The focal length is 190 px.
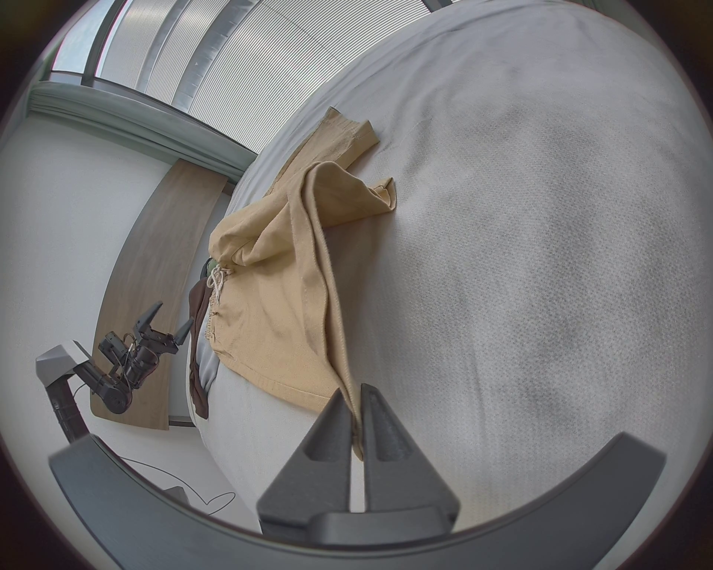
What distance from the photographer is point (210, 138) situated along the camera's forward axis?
80.0cm

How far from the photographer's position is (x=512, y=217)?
82mm

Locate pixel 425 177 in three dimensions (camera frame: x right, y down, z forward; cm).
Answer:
(5.1, -8.0, 12.6)

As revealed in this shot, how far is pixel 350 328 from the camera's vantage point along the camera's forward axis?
0.140m

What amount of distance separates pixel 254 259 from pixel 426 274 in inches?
8.78

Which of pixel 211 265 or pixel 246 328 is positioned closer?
pixel 246 328

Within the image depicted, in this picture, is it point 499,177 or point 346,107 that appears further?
point 346,107

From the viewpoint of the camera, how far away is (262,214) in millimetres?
214

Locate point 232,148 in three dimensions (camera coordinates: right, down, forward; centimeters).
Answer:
(-77.5, -85.5, 91.8)

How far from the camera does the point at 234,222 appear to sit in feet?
1.022

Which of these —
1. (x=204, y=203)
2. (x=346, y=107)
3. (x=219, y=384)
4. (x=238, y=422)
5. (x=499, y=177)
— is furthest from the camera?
(x=204, y=203)

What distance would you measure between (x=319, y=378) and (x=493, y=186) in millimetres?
174

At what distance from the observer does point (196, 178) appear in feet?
3.010

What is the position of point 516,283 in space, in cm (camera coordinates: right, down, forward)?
(7.7, -0.1, 7.5)

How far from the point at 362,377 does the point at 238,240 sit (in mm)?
275

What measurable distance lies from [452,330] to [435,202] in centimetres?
8.2

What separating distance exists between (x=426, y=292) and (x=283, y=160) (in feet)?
1.658

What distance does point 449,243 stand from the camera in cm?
10.5

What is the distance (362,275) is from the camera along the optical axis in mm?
144

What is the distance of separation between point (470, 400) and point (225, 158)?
151.2 centimetres

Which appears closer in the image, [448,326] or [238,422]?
[448,326]

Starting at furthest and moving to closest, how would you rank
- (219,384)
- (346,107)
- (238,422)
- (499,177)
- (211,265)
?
(211,265) > (219,384) > (346,107) > (238,422) > (499,177)

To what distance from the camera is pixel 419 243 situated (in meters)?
0.118
